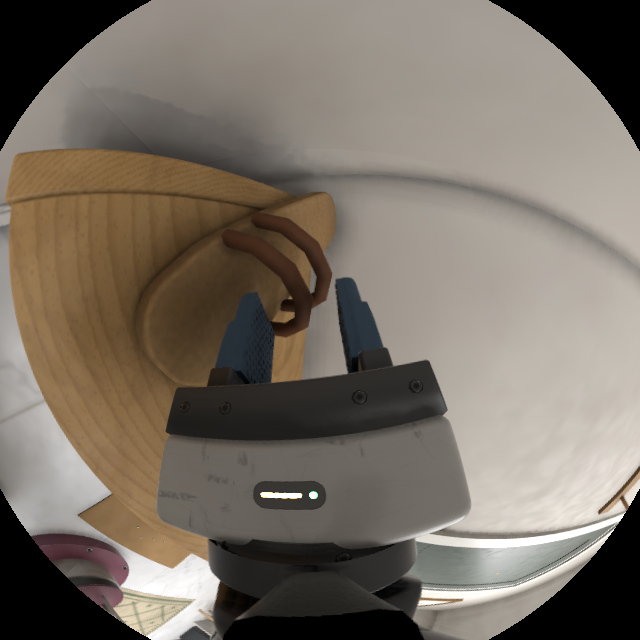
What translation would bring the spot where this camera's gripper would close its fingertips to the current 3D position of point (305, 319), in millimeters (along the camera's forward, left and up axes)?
(12, -2, -6)

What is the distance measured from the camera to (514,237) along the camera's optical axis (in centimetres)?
17.1

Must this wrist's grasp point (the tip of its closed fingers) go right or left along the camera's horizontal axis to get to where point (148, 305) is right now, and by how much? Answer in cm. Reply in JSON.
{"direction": "left", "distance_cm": 7.8}

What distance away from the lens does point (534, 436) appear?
191 millimetres

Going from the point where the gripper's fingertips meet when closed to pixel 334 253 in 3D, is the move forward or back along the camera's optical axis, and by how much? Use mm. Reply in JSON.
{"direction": "forward", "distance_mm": 152}

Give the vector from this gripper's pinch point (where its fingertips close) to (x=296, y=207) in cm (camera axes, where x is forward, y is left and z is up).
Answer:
(4.9, 1.0, 9.6)

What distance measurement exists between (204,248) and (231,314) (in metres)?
0.051

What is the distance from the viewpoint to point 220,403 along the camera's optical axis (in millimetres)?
64

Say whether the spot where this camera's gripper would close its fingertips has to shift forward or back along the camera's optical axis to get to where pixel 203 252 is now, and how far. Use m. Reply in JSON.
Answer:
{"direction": "back", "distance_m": 0.019}

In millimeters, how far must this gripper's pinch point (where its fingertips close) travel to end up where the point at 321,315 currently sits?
185

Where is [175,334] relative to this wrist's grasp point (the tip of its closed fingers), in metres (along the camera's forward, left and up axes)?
(-0.025, 0.072, -0.015)

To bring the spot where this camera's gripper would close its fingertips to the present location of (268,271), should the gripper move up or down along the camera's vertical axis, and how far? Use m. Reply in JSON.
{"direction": "up", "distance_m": 0.033}

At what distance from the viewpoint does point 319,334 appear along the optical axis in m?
0.324

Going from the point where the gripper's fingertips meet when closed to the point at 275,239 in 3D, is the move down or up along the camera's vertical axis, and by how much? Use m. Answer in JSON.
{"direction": "up", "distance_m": 0.059}

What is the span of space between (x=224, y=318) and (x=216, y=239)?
5.3cm

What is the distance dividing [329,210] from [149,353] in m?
0.232

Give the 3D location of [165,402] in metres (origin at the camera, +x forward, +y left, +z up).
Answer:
(0.122, 0.111, -0.059)

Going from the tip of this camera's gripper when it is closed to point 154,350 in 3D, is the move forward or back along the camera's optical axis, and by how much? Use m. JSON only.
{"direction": "back", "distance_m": 0.037}

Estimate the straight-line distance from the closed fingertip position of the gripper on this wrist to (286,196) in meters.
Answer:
0.133

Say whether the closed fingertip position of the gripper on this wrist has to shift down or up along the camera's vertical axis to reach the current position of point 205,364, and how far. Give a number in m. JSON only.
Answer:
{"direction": "down", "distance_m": 0.036}
